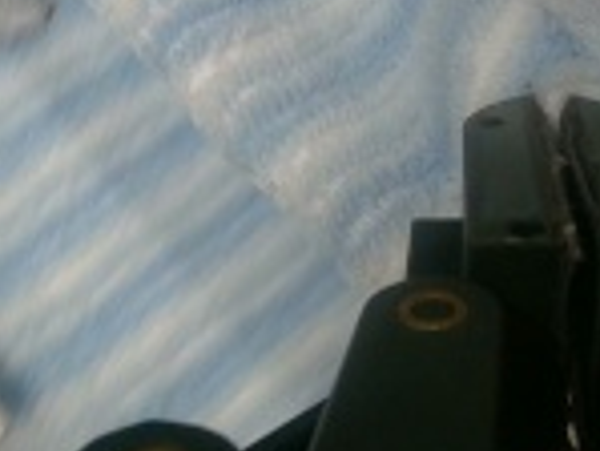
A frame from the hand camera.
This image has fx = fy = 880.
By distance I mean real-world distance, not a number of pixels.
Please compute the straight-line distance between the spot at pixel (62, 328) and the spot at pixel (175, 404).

2.4 cm

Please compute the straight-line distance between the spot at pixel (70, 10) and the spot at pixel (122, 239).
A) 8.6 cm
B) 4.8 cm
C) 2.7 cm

B)

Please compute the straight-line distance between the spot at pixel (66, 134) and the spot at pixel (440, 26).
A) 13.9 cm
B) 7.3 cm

B)

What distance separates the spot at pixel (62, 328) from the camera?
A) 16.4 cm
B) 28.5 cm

A)

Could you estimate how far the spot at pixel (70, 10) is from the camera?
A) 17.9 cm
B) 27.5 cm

A)

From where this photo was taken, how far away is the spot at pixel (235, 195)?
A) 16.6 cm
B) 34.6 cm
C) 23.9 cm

A)

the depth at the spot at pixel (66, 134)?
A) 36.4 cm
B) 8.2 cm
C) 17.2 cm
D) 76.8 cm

C)

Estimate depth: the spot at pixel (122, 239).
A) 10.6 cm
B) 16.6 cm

B)

